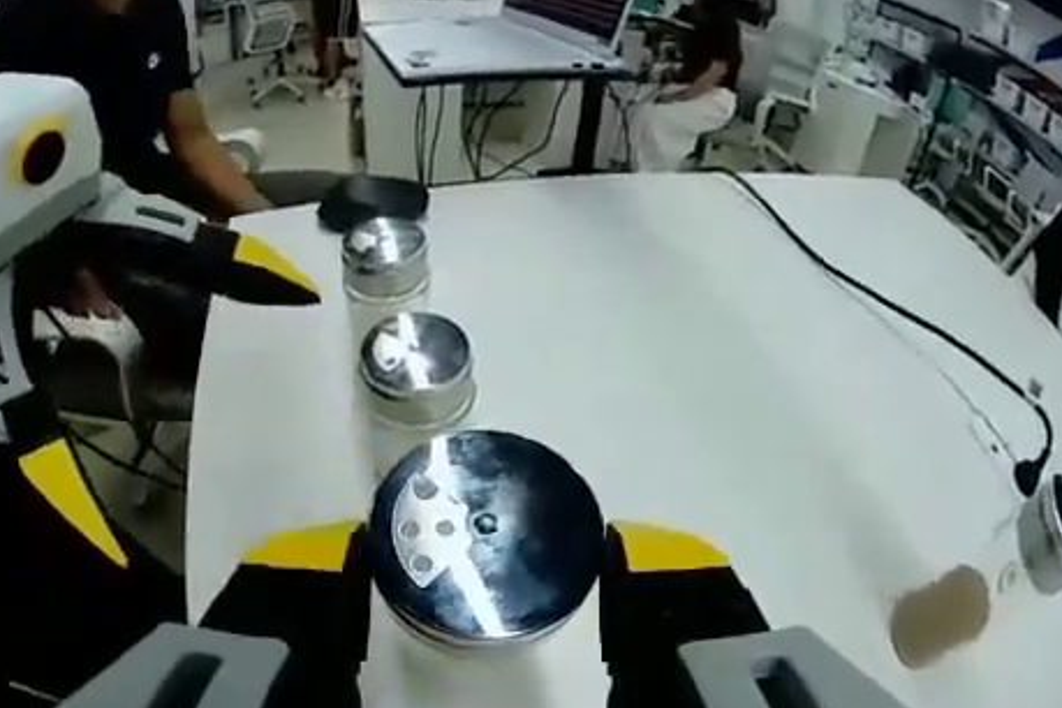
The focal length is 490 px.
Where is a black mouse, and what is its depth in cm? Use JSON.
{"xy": [359, 200], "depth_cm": 41.9}
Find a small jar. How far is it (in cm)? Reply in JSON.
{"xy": [415, 366], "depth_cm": 18.0}
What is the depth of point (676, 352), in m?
0.32
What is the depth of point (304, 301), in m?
0.22
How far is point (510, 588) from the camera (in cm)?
9.4
